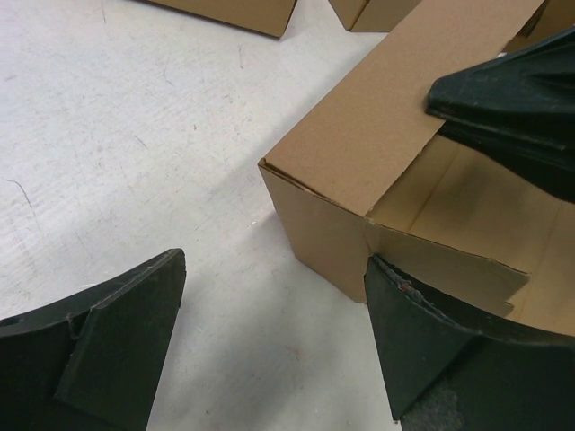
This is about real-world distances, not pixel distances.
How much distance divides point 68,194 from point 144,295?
0.382ft

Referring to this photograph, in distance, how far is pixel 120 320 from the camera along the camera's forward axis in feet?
0.309

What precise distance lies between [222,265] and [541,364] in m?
0.170

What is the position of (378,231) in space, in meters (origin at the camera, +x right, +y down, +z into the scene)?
(0.034, 0.004, 0.129)

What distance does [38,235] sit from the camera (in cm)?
17.8

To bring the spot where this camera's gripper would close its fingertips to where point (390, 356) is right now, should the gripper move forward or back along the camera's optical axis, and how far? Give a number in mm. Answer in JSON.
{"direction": "back", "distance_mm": 38}

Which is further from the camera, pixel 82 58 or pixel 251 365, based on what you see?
pixel 82 58

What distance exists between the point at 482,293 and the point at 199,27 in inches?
10.45

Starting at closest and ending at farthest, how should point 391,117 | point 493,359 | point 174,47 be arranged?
point 493,359, point 391,117, point 174,47

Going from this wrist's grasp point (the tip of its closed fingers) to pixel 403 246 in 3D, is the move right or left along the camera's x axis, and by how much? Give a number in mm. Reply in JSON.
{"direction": "right", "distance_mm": 48}

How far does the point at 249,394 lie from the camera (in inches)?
7.04

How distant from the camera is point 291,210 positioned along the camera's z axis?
0.521 ft

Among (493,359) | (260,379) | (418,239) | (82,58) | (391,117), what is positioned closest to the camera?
(493,359)

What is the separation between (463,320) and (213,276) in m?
0.143

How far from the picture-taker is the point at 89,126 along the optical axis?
210 mm

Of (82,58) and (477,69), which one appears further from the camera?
(82,58)

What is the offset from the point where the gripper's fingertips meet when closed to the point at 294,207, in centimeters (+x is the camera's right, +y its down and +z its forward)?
(0.9, -2.2, 0.4)

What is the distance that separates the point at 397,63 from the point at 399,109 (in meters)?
0.026

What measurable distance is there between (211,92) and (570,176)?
0.212 m

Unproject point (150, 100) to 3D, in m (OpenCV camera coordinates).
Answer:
(-0.089, -0.079, 0.231)

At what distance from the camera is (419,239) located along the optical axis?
121 mm

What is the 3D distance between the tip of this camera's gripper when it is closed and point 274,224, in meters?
0.075

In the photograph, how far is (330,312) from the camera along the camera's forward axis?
0.210 metres

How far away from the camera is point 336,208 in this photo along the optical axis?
0.432 ft

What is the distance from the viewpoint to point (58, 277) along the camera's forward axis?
6.81 inches

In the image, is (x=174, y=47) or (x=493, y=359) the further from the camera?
(x=174, y=47)

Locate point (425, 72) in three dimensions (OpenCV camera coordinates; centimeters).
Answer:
(6.1, -6.4, 15.2)
